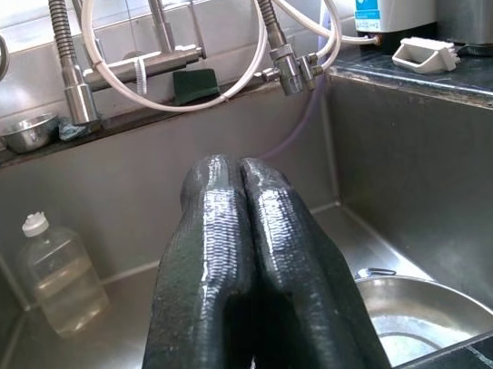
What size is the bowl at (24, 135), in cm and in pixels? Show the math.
Physical span ≈ 7.7 cm
Edges: (1, 143), (57, 125)
Span in pixels = √((57 − 1)² + (143 − 125)²) = 59 px
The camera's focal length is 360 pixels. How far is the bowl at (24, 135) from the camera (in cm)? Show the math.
Depth = focal length × physical span ÷ span in pixels = 360 × 7.7 ÷ 59 = 47.0 cm
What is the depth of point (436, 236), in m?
0.381
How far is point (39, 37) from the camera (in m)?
0.554
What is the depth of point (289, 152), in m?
0.557
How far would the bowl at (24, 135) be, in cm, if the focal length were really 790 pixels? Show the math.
Depth = focal length × physical span ÷ span in pixels = 790 × 7.7 ÷ 59 = 103.1 cm
